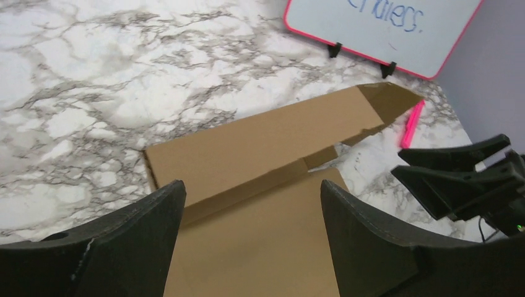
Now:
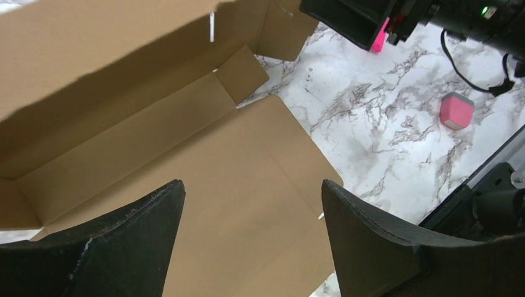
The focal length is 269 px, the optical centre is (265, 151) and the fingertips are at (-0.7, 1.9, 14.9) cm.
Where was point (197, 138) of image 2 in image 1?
[280, 189]
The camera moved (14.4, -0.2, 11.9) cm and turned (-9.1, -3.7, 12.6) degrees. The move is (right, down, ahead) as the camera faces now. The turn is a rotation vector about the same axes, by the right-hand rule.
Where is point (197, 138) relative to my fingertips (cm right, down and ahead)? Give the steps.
Match in image 1: (280, 189)
Lens distortion: small
Without the rotation = (280, 189) rotated by (9.1, 3.7, -12.6) degrees = (300, 140)
Parallax in x = 300 - 197 = 103 px
Pixels from centre = 300 - 265 = 35 px
Depth = (focal length * move right - pixels from centre * move ahead) / parallax = (269 * 14.4 - 35 * 11.9) / 103 = (3873.6 - 416.5) / 103 = 3457.1 / 103 = 33.6 cm
Right of the camera = (x - centre x) * depth / focal length = (197 - 265) * 33.6 / 269 = -8.5 cm
Down from the camera = (y - centre y) * depth / focal length = (138 - 151) * 33.6 / 269 = -1.6 cm
Offset = (right, down, depth) - fingertips = (-8.5, -1.6, 33.6) - (-0.7, 1.9, 14.9) = (-7.8, -3.5, 18.7) cm
Is that point where the fingertips would close? no
